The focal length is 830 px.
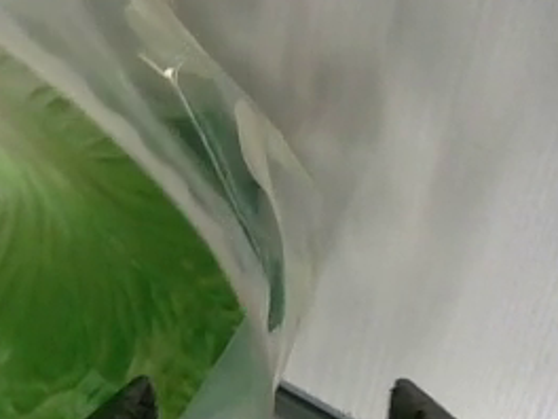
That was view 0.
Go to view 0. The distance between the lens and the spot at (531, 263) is 26 centimetres.
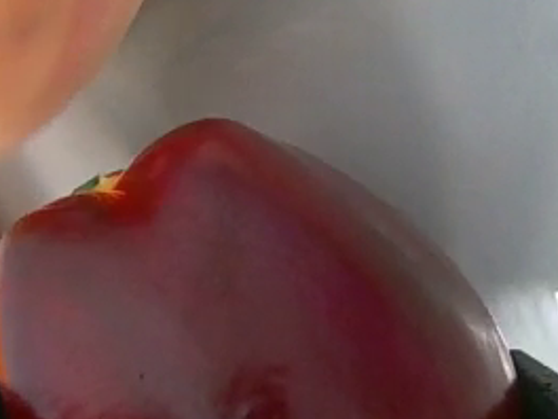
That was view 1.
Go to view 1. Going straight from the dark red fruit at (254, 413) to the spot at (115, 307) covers 2 centimetres.
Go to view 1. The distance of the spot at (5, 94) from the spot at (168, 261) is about 3 centimetres.
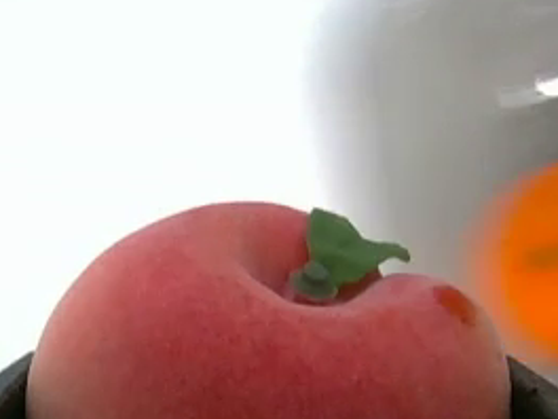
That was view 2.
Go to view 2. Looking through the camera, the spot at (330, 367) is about 10 centimetres away.
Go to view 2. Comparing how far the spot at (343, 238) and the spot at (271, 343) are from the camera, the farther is the spot at (343, 238).
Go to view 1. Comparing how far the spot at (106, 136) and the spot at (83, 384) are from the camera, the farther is the spot at (106, 136).
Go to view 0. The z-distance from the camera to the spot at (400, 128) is 27 centimetres.
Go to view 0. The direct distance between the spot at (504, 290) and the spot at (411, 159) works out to 5 centimetres.
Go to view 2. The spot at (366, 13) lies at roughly 41 centimetres from the camera.
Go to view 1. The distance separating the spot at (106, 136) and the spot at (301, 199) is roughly 8 centimetres.
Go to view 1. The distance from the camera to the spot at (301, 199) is 11 centimetres.
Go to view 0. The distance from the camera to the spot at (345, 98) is 28 centimetres.
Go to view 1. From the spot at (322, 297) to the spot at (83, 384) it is 3 centimetres.
